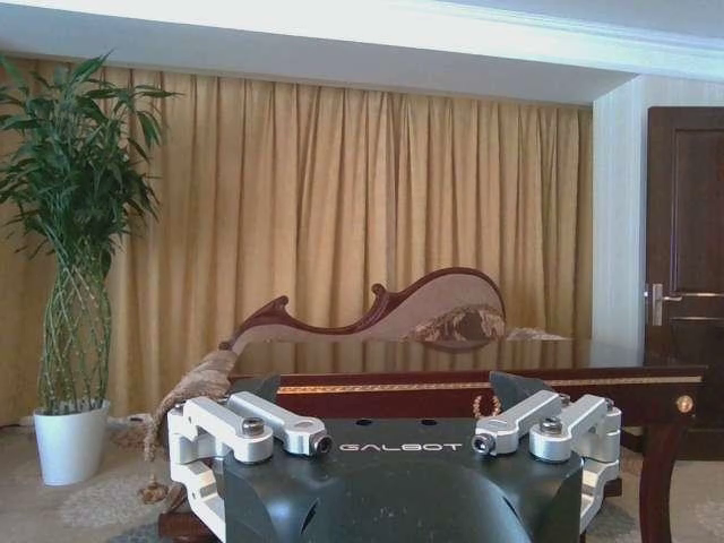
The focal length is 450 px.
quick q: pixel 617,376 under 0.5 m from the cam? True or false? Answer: False.
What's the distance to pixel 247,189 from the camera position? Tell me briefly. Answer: I'd estimate 3.03 m.
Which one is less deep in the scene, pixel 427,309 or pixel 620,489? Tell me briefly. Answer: Pixel 620,489.
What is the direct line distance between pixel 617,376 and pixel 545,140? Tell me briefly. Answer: Somewhere around 2.81 m.
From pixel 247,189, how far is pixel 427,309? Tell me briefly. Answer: ~1.46 m
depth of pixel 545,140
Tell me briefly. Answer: It's about 3.46 m away.
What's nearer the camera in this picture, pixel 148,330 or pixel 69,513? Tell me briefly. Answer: That would be pixel 69,513.
